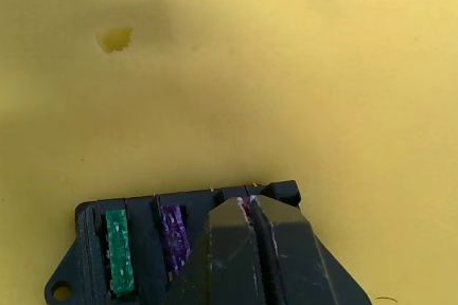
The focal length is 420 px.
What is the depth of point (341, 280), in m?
0.067
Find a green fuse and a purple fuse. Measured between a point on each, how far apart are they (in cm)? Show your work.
Green fuse: at (118, 225), depth ~ 11.1 cm
Purple fuse: at (176, 243), depth ~ 11.3 cm
Offset across the image ~ 1.6 cm
Depth offset = 11.3 - 11.1 = 0.2 cm
Distance = sqrt(offset across the image**2 + depth offset**2) = sqrt(1.6**2 + 0.2**2) = 1.6 cm
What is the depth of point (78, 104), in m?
0.133
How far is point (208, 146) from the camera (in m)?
0.132
